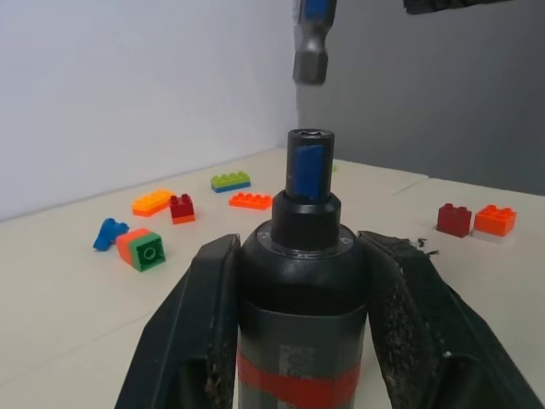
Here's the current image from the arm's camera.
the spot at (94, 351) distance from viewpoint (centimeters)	27.5
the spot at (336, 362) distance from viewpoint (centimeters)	8.4
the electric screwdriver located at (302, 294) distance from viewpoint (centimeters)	8.0
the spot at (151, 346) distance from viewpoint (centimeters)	6.2
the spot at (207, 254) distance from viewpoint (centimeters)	8.1
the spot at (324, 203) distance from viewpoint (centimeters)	8.4
